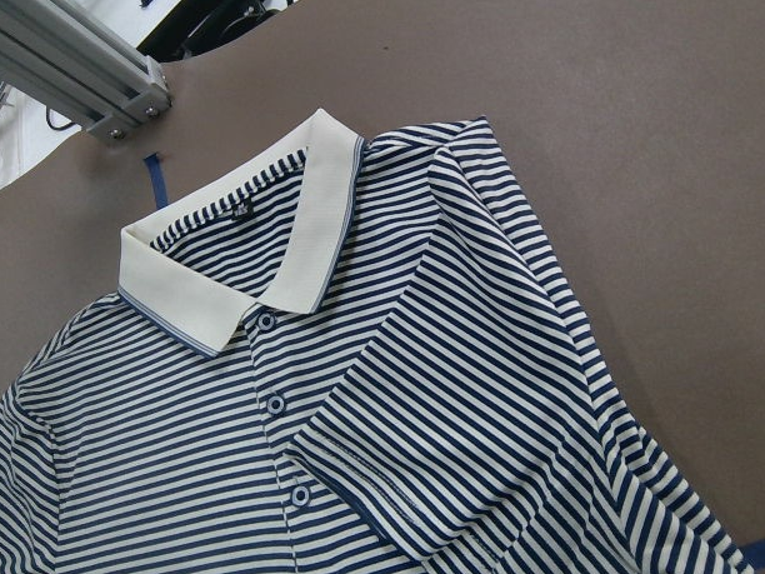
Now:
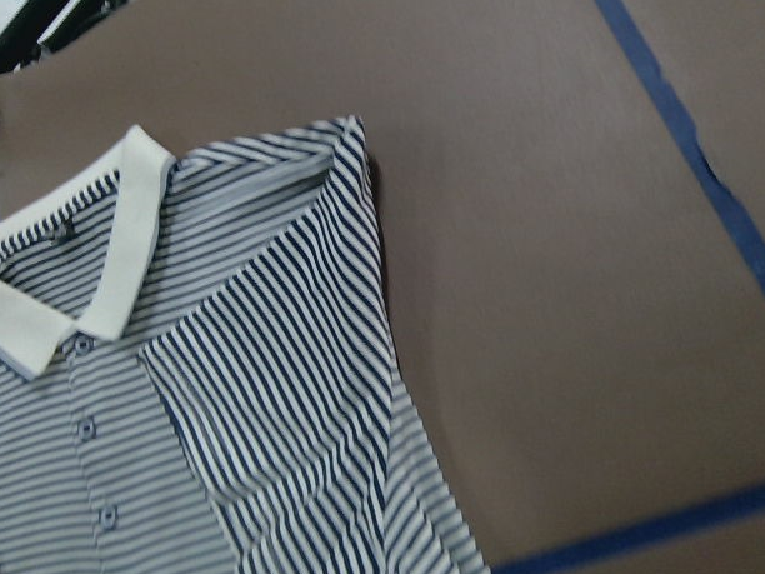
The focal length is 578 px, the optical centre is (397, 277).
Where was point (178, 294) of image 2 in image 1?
[368, 270]
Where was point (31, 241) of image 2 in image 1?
[207, 221]
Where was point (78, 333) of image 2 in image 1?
[263, 308]
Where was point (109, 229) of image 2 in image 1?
[290, 208]
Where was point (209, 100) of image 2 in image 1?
[394, 84]
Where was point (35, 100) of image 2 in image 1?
[201, 90]
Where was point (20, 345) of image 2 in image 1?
[197, 323]
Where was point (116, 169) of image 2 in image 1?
[300, 149]
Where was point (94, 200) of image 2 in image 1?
[276, 180]
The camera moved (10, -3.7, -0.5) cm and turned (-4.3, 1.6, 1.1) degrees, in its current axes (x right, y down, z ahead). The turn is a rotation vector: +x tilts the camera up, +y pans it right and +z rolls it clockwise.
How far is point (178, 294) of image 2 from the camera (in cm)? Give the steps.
Same point in image 1: (368, 270)
Lens distortion: small
With the camera's turn undone = (368, 270) rotated by (4.3, -1.6, -1.1) degrees = (351, 227)
Disparity in x = 351 - 178 = 173 px
Pixels from centre = 351 - 397 = -46 px
Depth = (focal length * move right - pixels from centre * move ahead) / disparity = (578 * 10 - (-46) * (-0.5)) / 173 = (5780 - 23) / 173 = 5757 / 173 = 33.3 cm
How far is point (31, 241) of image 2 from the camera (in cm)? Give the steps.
Same point in image 1: (207, 221)
Lens distortion: small
With the camera's turn undone = (207, 221) rotated by (4.3, -1.6, -1.1) degrees = (185, 180)
Disparity in x = 185 - 31 = 154 px
Pixels from centre = 185 - 397 = -212 px
Depth = (focal length * move right - pixels from centre * move ahead) / disparity = (578 * 10 - (-212) * (-0.5)) / 154 = (5780 - 106) / 154 = 5674 / 154 = 36.8 cm
